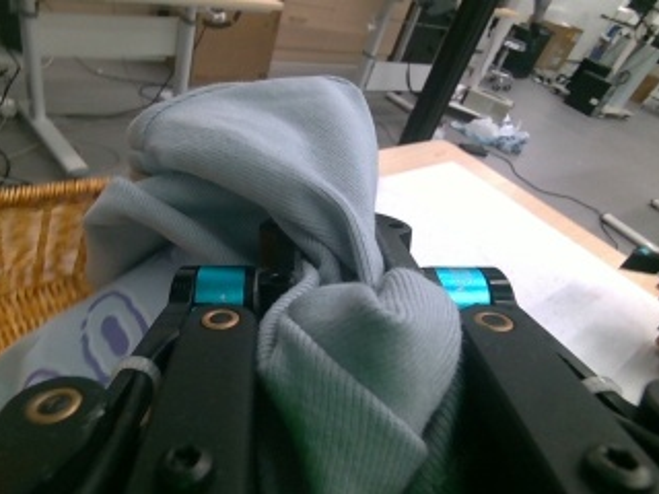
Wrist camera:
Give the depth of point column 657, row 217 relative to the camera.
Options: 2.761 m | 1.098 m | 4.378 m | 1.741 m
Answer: 2.761 m
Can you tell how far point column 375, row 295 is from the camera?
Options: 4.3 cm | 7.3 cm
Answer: 7.3 cm
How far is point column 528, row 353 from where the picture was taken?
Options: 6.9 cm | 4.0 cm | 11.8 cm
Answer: 6.9 cm
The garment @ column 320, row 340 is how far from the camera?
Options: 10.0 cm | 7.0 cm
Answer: 7.0 cm
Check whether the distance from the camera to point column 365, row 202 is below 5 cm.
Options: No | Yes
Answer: No
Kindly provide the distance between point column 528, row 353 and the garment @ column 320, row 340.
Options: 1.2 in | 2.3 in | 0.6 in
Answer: 1.2 in
